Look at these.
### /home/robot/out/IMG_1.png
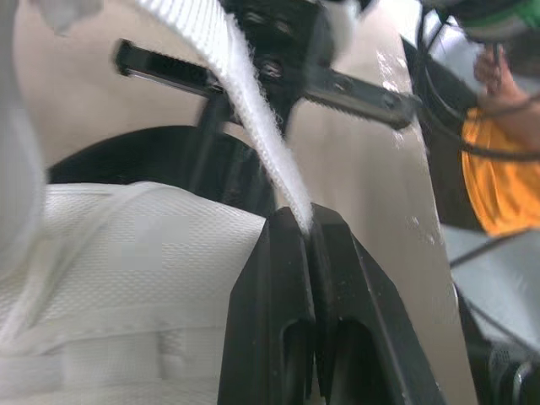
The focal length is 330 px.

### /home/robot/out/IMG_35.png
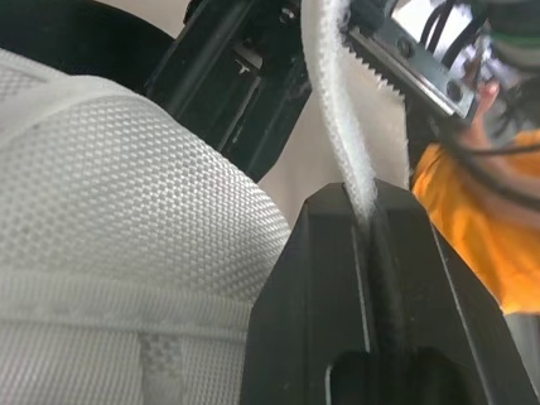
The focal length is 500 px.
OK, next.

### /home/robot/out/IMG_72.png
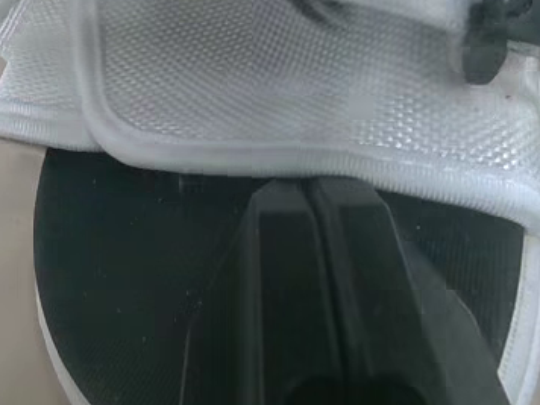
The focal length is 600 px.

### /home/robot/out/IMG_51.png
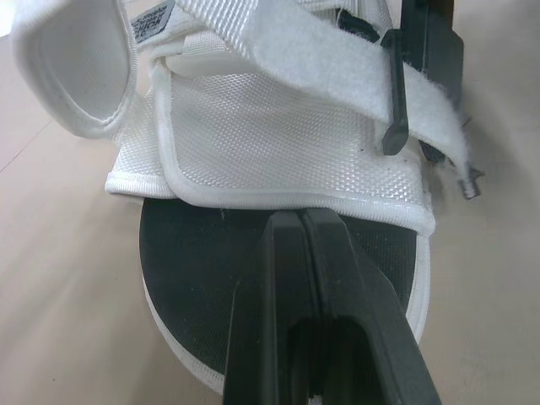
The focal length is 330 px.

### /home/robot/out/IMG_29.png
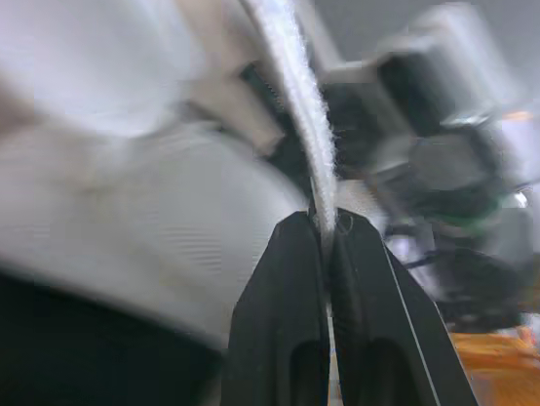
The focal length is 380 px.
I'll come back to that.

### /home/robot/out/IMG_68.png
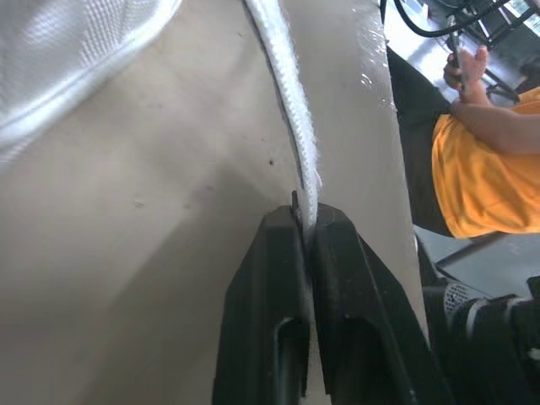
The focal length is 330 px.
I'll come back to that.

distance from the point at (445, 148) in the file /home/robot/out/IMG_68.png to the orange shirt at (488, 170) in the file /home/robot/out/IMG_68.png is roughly eleven centimetres
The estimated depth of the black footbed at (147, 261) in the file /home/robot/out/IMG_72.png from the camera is ten centimetres.
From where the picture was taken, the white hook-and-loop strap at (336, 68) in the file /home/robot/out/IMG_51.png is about eight centimetres away.
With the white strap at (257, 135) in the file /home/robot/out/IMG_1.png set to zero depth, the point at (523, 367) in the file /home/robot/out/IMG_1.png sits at twenty-two centimetres.
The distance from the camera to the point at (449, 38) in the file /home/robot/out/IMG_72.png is ten centimetres.
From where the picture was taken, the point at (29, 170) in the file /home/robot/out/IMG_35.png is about eight centimetres away.
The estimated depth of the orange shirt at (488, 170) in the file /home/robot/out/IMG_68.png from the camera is seventy-five centimetres.
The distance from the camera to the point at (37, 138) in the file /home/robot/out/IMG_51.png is twenty centimetres.
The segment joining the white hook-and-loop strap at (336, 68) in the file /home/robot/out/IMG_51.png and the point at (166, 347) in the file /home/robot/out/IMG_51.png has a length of nine centimetres.
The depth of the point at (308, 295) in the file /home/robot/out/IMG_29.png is six centimetres.
